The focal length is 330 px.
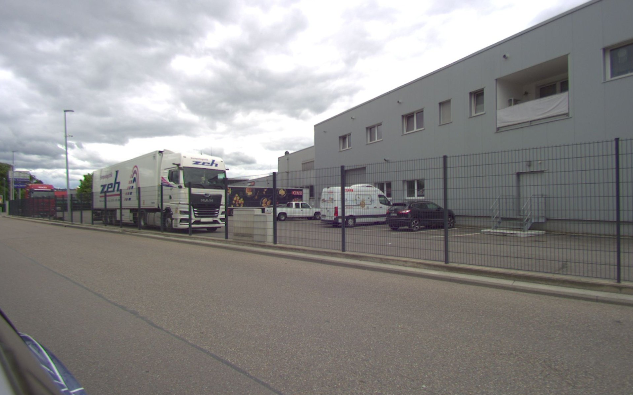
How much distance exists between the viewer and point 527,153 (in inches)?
642

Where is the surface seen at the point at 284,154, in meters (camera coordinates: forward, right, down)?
(61.20, -5.87, -7.79)

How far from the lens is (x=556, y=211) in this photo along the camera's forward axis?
15154 millimetres

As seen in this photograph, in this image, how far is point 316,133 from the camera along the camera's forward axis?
116 feet

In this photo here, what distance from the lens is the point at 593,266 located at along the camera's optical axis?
667 cm

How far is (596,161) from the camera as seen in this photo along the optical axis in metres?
13.9

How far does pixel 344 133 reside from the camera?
30317 millimetres

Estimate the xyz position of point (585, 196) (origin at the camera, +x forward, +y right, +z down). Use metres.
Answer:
(14.21, 11.43, -0.05)

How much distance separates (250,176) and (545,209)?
45.7ft

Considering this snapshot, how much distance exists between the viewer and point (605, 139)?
44.5 ft

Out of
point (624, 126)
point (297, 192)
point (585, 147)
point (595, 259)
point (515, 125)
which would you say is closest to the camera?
point (595, 259)

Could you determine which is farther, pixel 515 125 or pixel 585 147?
pixel 515 125

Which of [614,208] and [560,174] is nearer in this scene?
[614,208]

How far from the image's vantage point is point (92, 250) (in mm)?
11346

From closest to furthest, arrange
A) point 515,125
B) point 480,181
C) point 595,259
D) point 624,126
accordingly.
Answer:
1. point 595,259
2. point 624,126
3. point 515,125
4. point 480,181

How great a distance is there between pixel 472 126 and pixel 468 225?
552 cm

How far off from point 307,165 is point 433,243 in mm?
40025

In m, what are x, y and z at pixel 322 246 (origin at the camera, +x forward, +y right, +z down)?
(10.14, 0.18, 1.47)

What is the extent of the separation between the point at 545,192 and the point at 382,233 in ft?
25.6

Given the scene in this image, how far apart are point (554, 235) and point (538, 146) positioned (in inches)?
165

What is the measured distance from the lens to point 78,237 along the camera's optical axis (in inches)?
660

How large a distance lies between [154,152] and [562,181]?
19.3 metres
